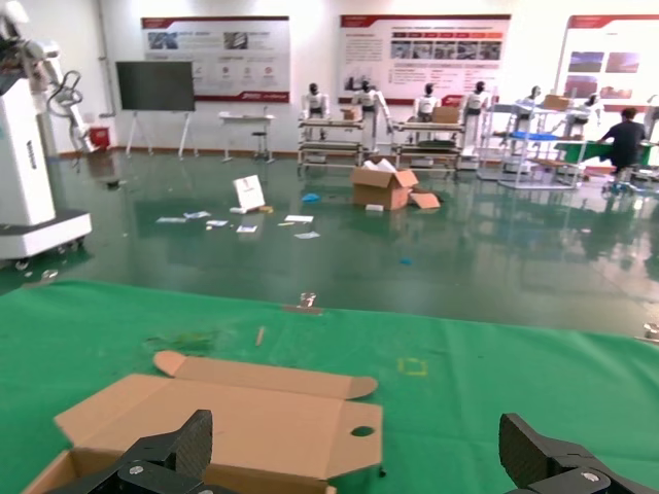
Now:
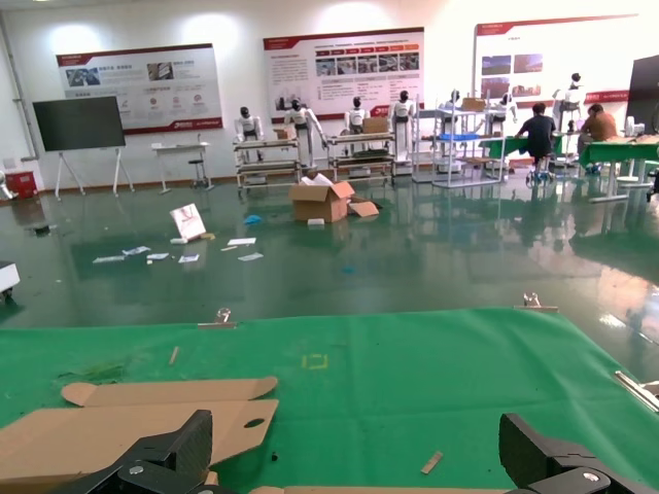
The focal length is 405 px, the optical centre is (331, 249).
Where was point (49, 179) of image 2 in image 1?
[122, 137]
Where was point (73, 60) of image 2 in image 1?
[156, 23]
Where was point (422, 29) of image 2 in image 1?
[509, 16]
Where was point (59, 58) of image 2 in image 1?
[143, 20]
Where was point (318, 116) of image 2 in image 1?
[387, 100]
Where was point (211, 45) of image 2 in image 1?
[288, 18]
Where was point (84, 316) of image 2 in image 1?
[145, 272]
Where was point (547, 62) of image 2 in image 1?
[644, 63]
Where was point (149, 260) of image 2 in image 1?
[209, 226]
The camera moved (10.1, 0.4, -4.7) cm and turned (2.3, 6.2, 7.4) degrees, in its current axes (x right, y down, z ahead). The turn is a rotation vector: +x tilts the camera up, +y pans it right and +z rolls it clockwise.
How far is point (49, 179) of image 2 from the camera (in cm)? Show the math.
In image 1: (122, 137)
Lens distortion: small
Without the rotation = (122, 137) rotated by (-2.3, -6.2, -7.4) degrees = (53, 180)
Disparity in x = 53 − 49 = 4 px, too small to triangulate
Depth by eye ≈ 668.3 cm
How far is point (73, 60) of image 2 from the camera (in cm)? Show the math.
In image 1: (156, 23)
Lens distortion: small
Without the rotation = (156, 23) rotated by (-2.3, -6.2, -7.4) degrees = (77, 59)
Disparity in x = 77 − 73 = 4 px, too small to triangulate
Depth by eye ≈ 617.2 cm
